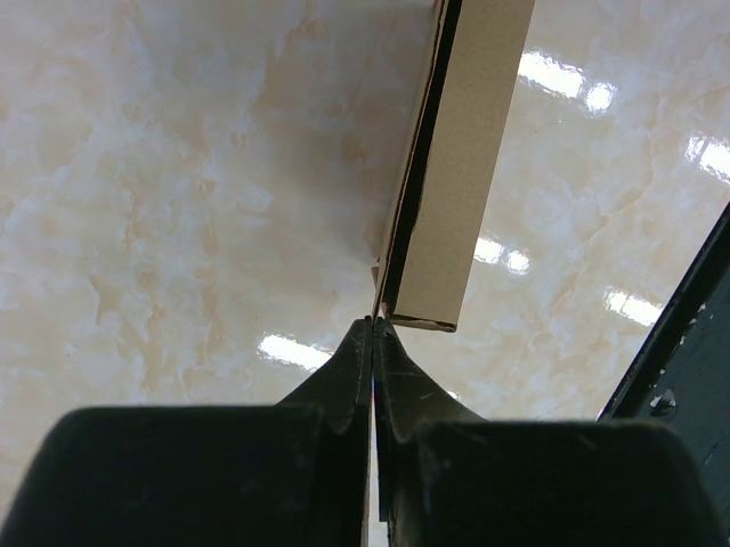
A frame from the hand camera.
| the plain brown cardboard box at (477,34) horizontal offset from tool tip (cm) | 3.1 to the right |
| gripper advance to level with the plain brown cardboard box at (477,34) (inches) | 2.4 |
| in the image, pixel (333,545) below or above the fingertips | below |
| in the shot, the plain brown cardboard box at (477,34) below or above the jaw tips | above |
